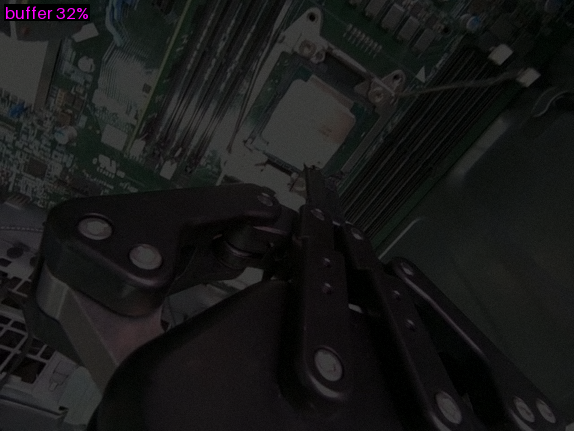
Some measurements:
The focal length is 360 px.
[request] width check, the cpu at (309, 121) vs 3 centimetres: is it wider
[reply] Yes
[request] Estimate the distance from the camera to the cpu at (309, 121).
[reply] 19.8 centimetres.
